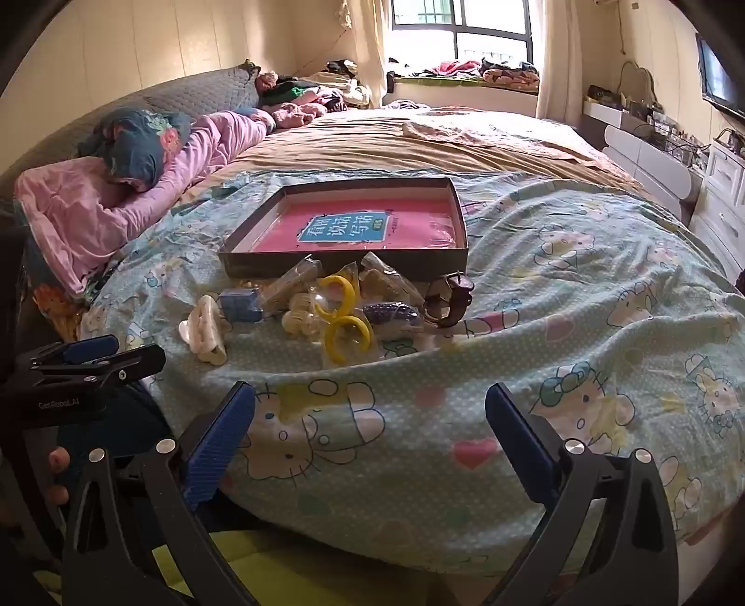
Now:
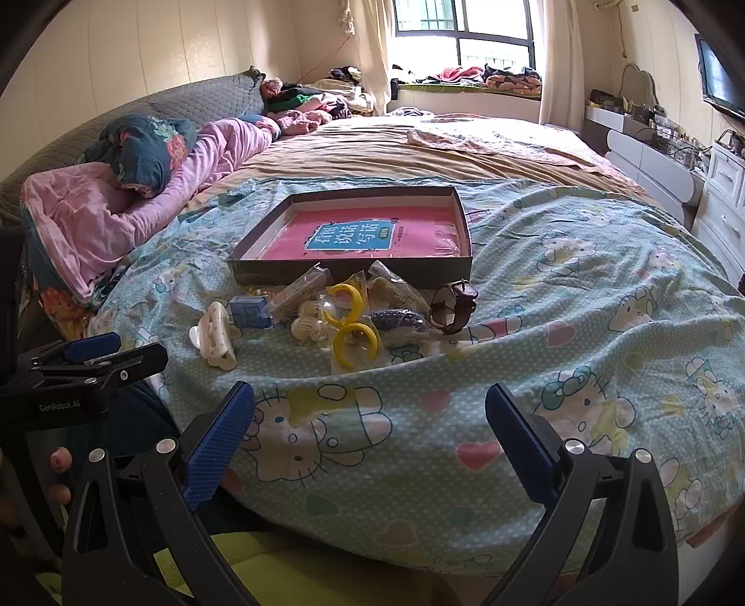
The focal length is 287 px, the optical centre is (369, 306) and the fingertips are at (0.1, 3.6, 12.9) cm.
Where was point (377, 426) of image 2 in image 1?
[369, 423]
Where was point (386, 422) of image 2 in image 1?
[379, 418]
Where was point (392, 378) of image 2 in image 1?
[385, 373]
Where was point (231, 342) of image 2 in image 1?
[221, 337]
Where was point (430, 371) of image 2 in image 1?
[425, 366]
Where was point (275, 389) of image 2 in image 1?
[265, 385]
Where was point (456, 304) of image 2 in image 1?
[451, 297]
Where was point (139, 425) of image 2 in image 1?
[129, 422]
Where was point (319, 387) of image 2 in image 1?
[310, 382]
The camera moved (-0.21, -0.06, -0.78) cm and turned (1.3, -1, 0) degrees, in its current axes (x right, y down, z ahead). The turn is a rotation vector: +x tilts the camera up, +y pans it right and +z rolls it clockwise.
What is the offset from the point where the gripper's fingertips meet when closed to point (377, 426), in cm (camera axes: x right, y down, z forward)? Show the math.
In image 1: (369, 423)
Lens distortion: small
Corrected for the turn = (369, 423) rotated by (-1.3, 1, 0) degrees = (374, 431)
Shift in y = 431 - 426 = 5 px, too small to triangulate
Depth ≈ 19.3 cm
Right of the camera ≈ 0.5 cm
Down from the camera ≈ 8.6 cm
From the fingertips = (right, down, depth) - fingertips = (0.5, 8.6, 19.3) - (0.1, 3.6, 12.9) = (0.4, 5.0, 6.4) cm
Is that point where the fingertips would close? no
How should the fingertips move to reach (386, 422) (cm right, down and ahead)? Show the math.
In image 1: (379, 418)
Lens distortion: small
Corrected for the turn = (379, 418) rotated by (-1.3, 1, 0) degrees = (384, 426)
Shift in y = 426 - 422 = 4 px, too small to triangulate
Depth ≈ 19.4 cm
Right of the camera ≈ 1.2 cm
Down from the camera ≈ 8.3 cm
From the fingertips = (right, down, depth) - fingertips = (1.2, 8.3, 19.4) - (0.1, 3.6, 12.9) = (1.1, 4.7, 6.5) cm
Is that point where the fingertips would close? no
